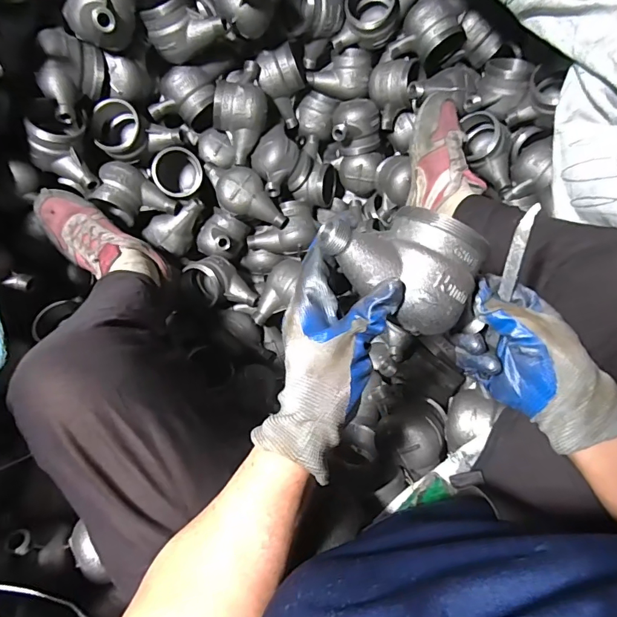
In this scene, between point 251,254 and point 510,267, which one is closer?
point 510,267

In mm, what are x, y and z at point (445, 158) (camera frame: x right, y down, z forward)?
(207, -226, 651)

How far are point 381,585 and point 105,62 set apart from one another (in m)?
0.709

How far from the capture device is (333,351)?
28.5cm

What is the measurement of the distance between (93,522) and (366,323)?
0.241 m

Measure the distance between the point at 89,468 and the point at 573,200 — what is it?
581mm

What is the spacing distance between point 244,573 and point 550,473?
0.887ft

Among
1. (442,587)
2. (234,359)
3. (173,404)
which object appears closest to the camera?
(442,587)

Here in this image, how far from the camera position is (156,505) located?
303 mm

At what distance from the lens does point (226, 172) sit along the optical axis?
71.2cm

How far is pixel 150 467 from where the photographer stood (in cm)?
30.1

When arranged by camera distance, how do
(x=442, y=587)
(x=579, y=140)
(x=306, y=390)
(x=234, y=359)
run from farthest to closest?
(x=234, y=359) → (x=579, y=140) → (x=306, y=390) → (x=442, y=587)

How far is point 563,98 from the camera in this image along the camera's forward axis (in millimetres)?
525

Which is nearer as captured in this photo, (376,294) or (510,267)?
(376,294)

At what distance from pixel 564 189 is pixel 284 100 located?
478 mm

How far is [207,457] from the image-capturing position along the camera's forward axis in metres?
0.326

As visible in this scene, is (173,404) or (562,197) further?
(562,197)

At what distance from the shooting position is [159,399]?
0.317 m

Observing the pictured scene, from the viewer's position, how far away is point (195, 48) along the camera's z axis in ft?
2.045

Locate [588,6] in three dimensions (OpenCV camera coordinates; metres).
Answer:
(0.304, -0.329, 0.468)

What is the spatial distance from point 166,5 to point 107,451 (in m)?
0.605

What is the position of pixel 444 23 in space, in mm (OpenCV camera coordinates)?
(212, -444, 670)

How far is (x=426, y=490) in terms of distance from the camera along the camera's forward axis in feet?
1.487
